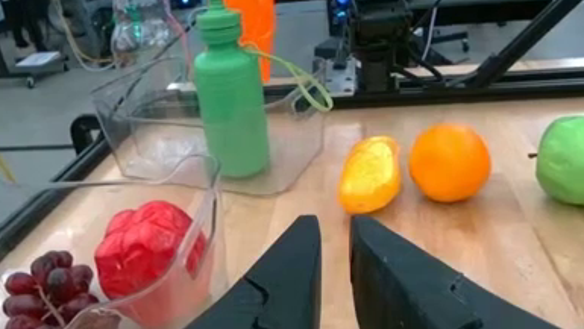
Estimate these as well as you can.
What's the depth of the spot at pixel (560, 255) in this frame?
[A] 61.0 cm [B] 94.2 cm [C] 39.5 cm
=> [C]
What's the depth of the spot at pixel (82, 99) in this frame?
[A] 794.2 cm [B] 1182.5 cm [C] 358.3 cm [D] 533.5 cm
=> [C]
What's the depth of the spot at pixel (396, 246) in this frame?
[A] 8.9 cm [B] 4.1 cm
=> [A]
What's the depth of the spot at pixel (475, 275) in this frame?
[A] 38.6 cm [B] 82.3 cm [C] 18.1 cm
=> [A]
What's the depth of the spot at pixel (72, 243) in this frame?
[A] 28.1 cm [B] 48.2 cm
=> [B]
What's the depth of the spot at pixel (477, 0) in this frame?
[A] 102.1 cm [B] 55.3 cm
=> [A]
